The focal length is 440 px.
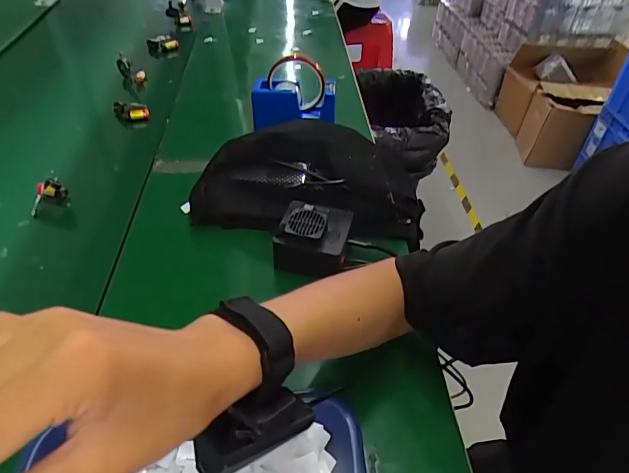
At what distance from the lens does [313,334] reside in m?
0.308

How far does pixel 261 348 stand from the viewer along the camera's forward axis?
239mm

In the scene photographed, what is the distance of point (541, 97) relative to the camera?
202.5cm

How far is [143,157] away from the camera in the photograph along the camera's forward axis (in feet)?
2.137

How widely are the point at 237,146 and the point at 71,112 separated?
0.992 metres

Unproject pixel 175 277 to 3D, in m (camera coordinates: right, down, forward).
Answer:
(-0.196, 0.058, 0.621)

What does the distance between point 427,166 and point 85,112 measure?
1004mm

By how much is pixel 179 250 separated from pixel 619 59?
8.567 feet

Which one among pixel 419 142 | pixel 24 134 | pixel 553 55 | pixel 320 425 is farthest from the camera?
pixel 553 55

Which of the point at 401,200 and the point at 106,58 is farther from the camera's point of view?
the point at 106,58

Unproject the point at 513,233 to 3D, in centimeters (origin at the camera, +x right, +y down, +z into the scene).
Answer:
(13.6, -0.2, 30.2)

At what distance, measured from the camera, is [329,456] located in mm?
343

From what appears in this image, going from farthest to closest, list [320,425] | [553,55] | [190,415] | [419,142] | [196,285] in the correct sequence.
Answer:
[553,55] > [419,142] > [196,285] > [320,425] > [190,415]

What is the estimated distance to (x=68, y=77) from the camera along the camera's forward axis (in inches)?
48.63

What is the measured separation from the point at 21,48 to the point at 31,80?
0.288 ft

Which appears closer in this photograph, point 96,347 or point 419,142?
point 96,347

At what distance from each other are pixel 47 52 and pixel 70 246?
885mm

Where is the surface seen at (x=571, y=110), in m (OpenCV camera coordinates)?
(1.118, -0.546, 1.915)

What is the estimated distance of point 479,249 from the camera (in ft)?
1.053

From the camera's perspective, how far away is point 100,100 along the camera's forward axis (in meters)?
1.279

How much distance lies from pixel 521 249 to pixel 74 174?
1407 millimetres

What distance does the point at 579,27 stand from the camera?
7.483ft

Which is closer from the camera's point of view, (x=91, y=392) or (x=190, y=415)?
(x=91, y=392)
